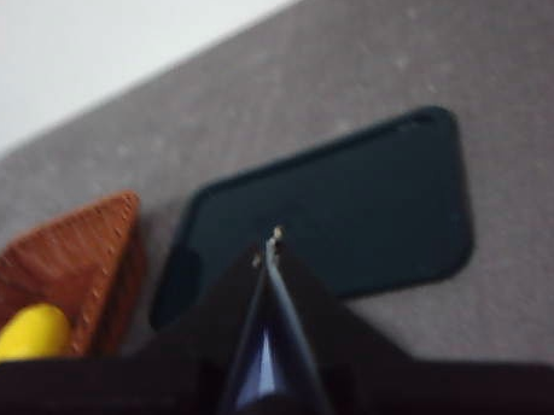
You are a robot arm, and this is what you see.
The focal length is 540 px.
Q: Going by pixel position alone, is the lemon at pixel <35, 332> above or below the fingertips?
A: below
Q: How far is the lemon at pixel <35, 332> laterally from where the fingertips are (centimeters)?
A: 18.3 cm left
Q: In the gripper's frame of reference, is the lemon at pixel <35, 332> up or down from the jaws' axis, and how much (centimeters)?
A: 21.9 cm down
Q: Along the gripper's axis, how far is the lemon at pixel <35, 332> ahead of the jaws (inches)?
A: 9.7 in
